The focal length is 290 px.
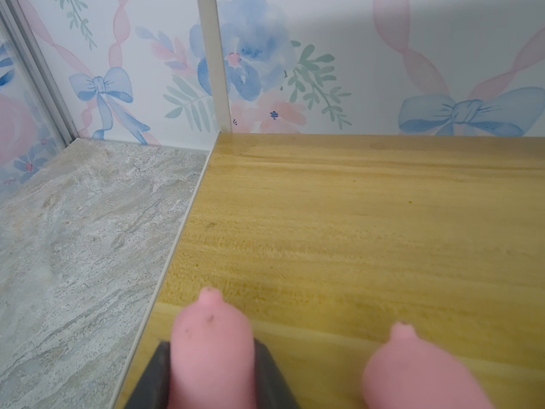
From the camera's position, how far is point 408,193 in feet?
0.58

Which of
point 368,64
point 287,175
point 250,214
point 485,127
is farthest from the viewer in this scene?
point 485,127

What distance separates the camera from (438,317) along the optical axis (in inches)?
5.06

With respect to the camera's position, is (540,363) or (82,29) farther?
(82,29)

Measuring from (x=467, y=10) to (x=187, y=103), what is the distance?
1.223 ft

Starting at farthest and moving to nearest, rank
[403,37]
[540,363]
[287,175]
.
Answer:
1. [403,37]
2. [287,175]
3. [540,363]

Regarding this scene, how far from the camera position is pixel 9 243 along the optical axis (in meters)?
0.34

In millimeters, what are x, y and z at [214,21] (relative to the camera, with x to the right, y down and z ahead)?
(-37, -108, 174)

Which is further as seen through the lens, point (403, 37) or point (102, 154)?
point (102, 154)

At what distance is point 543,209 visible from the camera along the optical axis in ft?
0.56

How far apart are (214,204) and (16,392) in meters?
0.27

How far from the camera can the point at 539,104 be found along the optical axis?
403mm

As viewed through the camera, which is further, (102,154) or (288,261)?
(102,154)

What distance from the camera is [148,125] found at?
1.694ft

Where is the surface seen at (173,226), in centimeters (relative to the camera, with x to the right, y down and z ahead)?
(-13.6, 2.8, 37.4)

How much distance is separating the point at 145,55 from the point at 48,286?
351 mm

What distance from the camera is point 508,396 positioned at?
11.2 cm

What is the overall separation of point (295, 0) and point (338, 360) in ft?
1.25

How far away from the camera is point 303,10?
0.37 metres

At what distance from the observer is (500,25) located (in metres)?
0.36

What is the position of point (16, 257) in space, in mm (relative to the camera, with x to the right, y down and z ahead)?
(-339, 68, 327)

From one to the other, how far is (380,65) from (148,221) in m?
0.36

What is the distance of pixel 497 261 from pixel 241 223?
0.11 m
